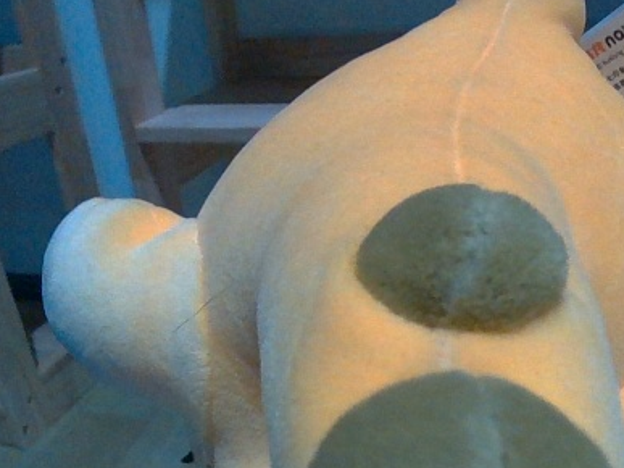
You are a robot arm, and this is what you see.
The orange-yellow plush toy at (487, 357) and the spot at pixel (84, 347): how much farther off is the second one?
Just about 8.3 cm.
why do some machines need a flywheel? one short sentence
A flywheel stores rotational energy to smooth out changes in speed.
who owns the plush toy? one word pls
Unknown
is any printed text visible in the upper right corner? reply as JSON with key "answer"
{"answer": "yes"}
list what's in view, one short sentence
A plush toy with green oval patches, a wooden frame with step-like boards, a blue background and part of something with printed text.
